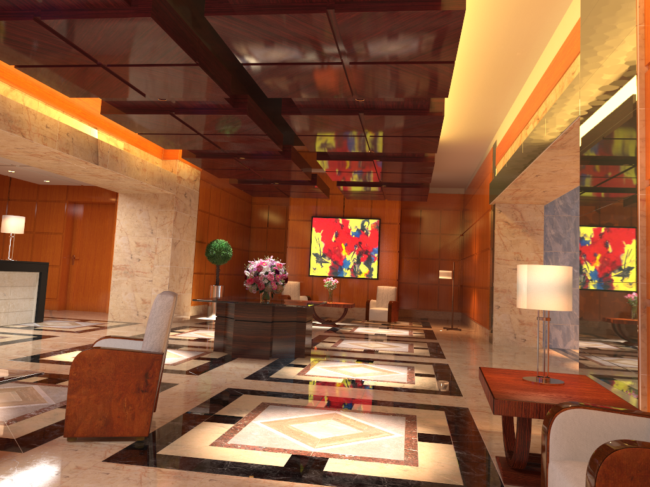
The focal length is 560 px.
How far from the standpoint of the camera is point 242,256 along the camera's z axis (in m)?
18.1

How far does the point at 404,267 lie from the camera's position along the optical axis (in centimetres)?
1798

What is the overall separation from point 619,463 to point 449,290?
16.1m

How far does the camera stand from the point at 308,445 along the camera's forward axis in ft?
12.4

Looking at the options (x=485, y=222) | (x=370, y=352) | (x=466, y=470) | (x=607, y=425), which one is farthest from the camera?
(x=485, y=222)

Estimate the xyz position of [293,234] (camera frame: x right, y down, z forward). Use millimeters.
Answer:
(-916, 406, 16391)

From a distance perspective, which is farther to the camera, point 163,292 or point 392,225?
point 392,225

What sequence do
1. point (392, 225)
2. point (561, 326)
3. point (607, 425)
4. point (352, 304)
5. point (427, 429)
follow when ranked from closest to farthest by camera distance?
point (607, 425)
point (427, 429)
point (561, 326)
point (352, 304)
point (392, 225)

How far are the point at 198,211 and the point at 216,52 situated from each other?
274 inches

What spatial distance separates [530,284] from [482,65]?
511 cm

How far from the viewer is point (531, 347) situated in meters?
10.6

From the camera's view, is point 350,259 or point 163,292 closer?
point 163,292

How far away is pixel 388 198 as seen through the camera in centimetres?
1479

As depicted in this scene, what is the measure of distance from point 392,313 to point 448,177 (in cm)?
441

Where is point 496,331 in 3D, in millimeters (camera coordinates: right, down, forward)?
(3289, 2115, 10773)

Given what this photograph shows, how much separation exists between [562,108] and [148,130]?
6.06m

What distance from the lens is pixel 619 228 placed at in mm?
4122

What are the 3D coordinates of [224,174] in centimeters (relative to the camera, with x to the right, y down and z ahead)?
(-223, -103, 1248)

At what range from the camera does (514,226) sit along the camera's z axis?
430 inches

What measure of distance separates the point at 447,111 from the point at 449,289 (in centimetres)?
884

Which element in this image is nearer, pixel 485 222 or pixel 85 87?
pixel 85 87

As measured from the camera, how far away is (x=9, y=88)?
7.55 metres

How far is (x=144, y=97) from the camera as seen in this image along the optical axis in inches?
294
